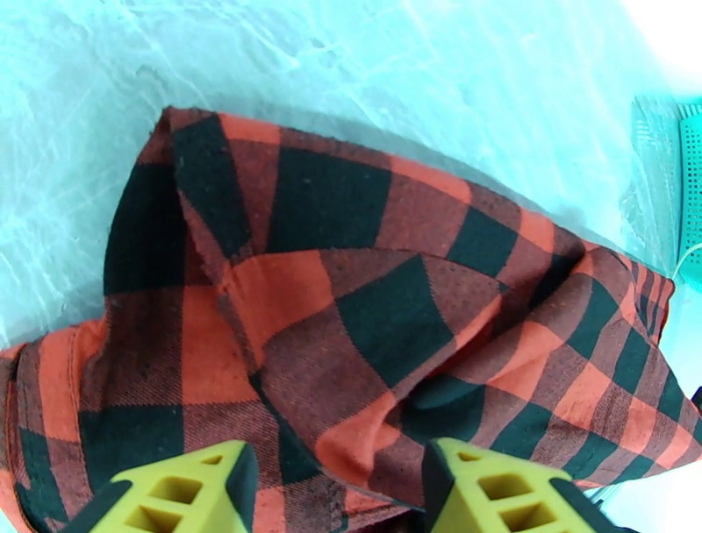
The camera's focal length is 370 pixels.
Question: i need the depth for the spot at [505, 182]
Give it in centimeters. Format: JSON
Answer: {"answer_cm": 17.0}

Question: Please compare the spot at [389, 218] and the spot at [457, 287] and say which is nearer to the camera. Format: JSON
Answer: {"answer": "spot at [389, 218]"}

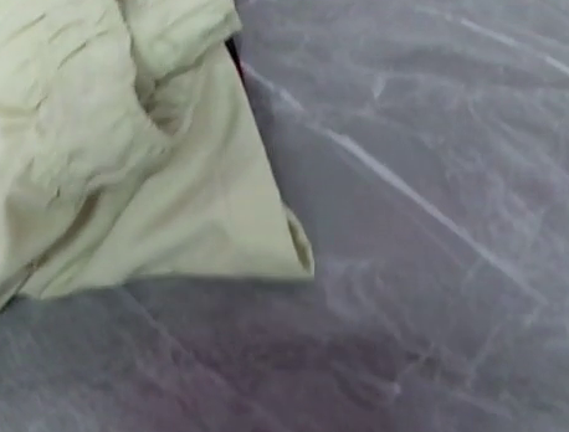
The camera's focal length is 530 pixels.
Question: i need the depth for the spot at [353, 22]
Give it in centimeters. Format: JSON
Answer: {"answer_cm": 29.5}

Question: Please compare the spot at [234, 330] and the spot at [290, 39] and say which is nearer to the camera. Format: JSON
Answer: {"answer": "spot at [234, 330]"}

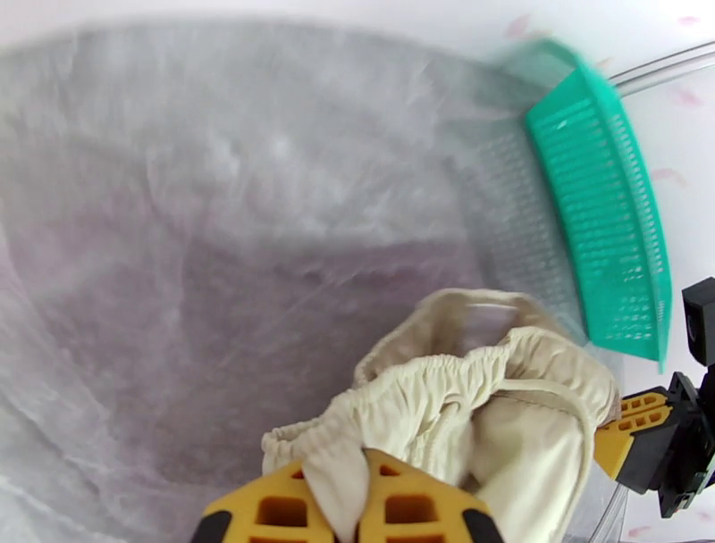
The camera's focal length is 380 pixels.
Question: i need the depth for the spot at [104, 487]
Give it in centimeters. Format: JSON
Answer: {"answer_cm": 10.8}

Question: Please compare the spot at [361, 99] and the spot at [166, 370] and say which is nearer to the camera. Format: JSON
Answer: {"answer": "spot at [166, 370]"}

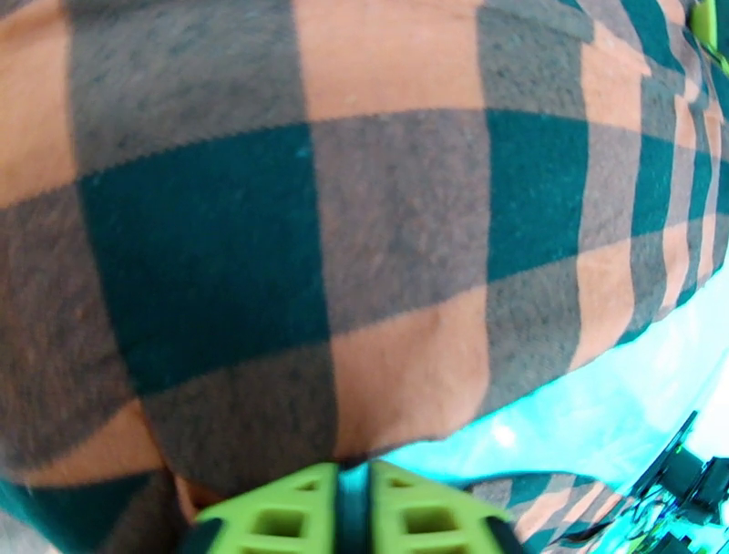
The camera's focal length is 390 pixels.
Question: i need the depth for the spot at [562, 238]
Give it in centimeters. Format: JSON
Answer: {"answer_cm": 9.0}

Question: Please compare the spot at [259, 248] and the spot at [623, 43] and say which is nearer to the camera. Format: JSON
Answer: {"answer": "spot at [259, 248]"}

